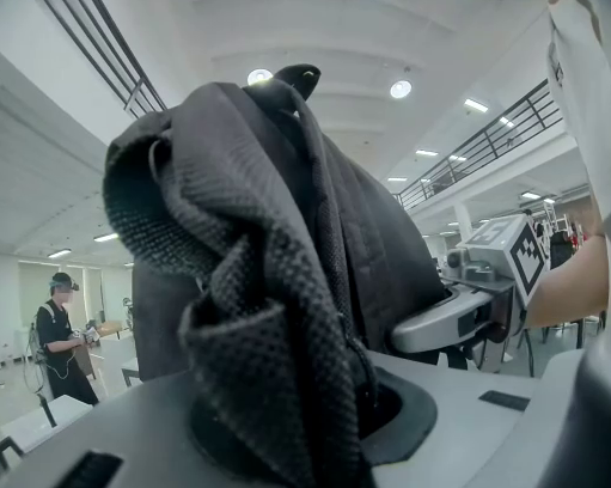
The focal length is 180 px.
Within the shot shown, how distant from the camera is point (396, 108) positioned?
4553 mm

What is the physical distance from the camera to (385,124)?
5.161 meters

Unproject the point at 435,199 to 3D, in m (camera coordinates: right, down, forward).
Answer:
(3.548, -1.281, 4.304)

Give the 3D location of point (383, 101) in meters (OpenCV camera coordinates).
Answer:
(2.311, -4.323, 4.471)

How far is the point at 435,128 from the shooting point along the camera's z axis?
4.611 metres

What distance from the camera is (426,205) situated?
15.239 feet

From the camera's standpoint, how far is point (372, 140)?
574.0cm

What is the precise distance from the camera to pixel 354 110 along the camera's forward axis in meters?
4.924

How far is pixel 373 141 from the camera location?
577.0 centimetres

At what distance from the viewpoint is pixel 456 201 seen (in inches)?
146.59

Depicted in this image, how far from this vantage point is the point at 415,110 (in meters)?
4.404
